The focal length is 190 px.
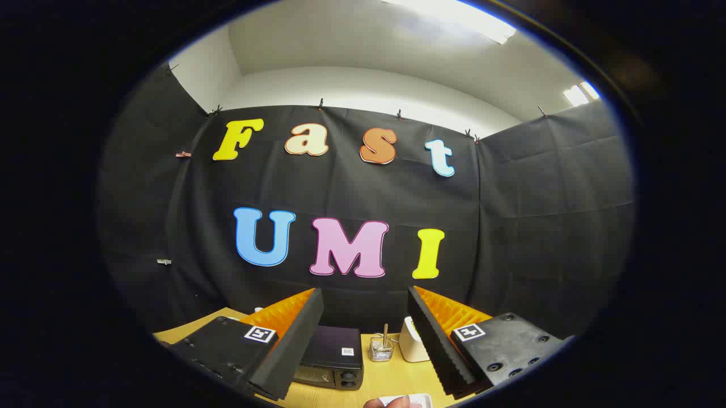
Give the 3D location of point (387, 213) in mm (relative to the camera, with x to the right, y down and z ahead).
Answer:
(93, 10, 894)

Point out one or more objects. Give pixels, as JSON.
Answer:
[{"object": "wooden table", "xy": [391, 377]}, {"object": "white dish", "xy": [417, 400]}, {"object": "black toaster oven", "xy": [332, 360]}, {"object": "small wire holder", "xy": [381, 349]}]

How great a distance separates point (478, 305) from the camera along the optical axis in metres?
0.804

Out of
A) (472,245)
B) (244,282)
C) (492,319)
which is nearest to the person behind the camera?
(492,319)

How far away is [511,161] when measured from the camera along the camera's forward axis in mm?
889

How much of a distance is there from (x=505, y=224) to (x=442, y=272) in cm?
48.4

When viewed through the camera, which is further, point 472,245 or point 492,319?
point 472,245

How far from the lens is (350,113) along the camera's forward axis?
3.317ft

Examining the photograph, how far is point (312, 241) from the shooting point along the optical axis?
2.667 feet

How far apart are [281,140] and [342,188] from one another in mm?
493

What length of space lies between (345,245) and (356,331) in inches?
17.56

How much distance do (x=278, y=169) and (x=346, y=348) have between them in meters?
0.926

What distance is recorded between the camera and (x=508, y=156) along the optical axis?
91.7 centimetres

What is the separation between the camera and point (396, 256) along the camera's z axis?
852 mm

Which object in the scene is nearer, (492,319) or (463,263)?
(492,319)

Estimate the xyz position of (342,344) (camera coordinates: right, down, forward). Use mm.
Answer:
(-72, 424, 381)

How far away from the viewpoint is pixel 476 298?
0.834 metres

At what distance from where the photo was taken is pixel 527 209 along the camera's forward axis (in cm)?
75.0
